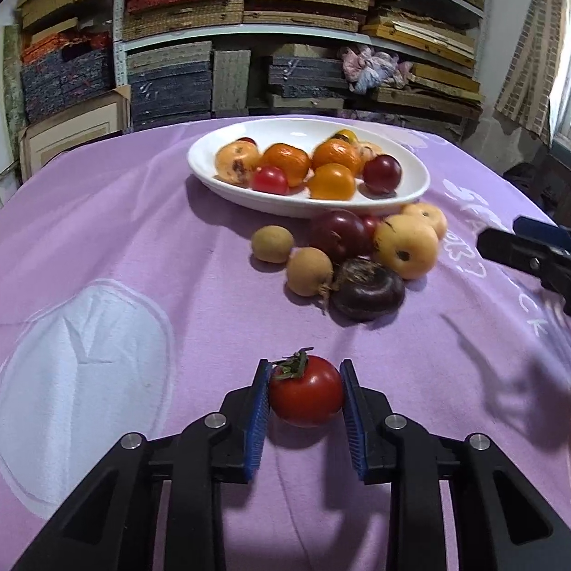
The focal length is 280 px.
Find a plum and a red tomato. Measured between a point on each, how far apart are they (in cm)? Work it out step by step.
Plum: pixel (340, 231), depth ≈ 17.2 cm
Red tomato: pixel (306, 390), depth ≈ 9.7 cm
Difference in the image plane ≈ 7.7 cm
Depth difference = 17.2 - 9.7 = 7.5 cm
Distance = √(difference in the image plane² + depth difference²) = √(7.7² + 7.5²) = 10.7 cm
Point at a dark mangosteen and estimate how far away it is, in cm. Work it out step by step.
Pixel: (367, 289)
Edges: (333, 282), (402, 300)
Span in the image = √((402 - 333)² + (300 - 282)²) = 71 px
Actual span ≈ 4.2 cm
Distance from the camera = focal length × actual span / span in the image = 280 × 4.2 / 71 = 16.6 cm
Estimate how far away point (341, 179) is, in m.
0.21
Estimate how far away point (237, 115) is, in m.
1.13
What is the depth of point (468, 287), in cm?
19.5
